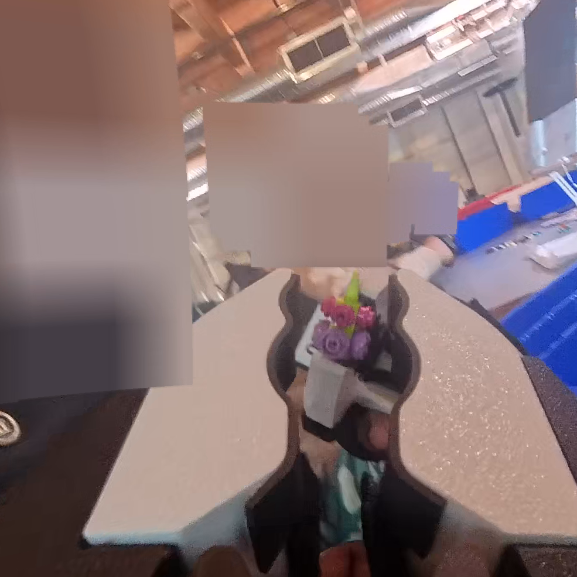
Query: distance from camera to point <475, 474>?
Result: I'd estimate 0.067 metres.
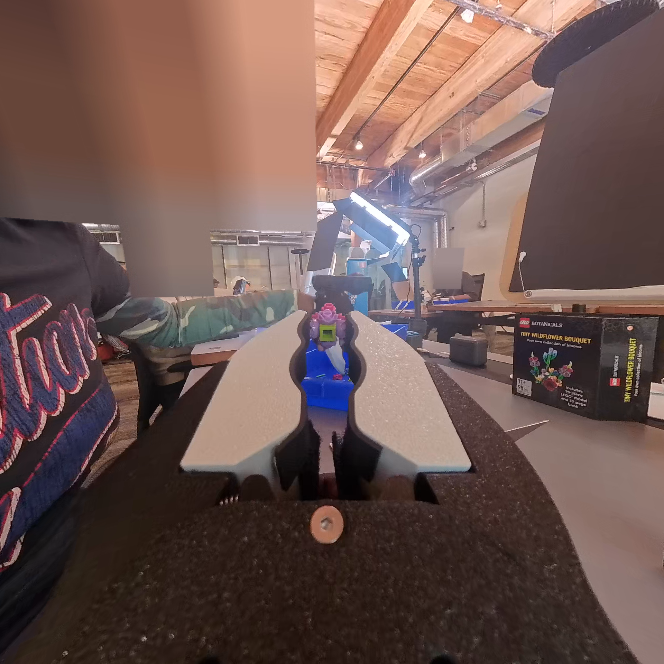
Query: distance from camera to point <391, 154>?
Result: I'd estimate 4.540 metres.
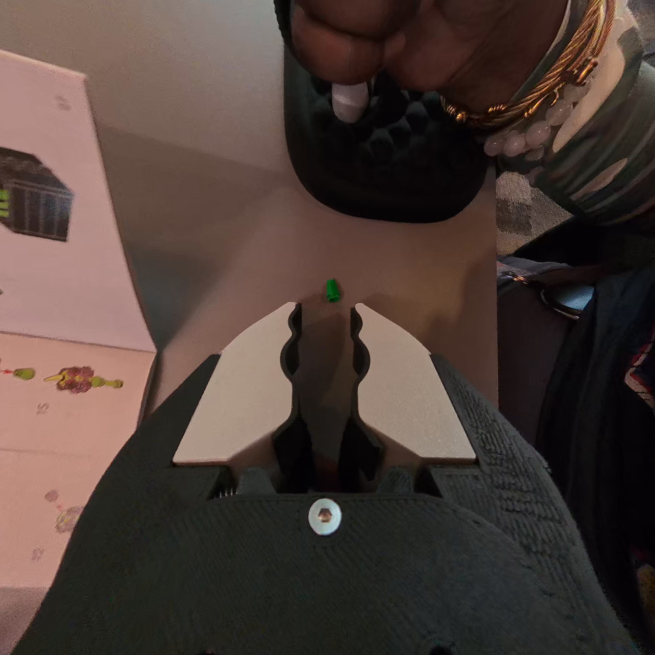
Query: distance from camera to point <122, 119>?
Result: I'd estimate 0.149 metres.
